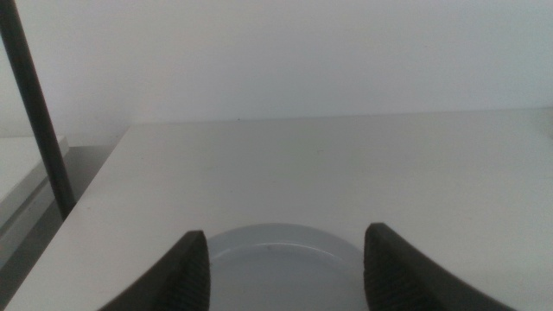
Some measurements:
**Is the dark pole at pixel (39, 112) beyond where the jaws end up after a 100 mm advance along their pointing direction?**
Yes

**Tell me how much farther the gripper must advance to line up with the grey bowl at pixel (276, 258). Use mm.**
200 mm

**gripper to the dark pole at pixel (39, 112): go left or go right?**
Left

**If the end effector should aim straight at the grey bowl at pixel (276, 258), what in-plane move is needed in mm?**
Left by 3 mm; down by 143 mm

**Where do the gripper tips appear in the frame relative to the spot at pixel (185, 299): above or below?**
Above

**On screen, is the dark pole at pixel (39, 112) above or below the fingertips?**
Above

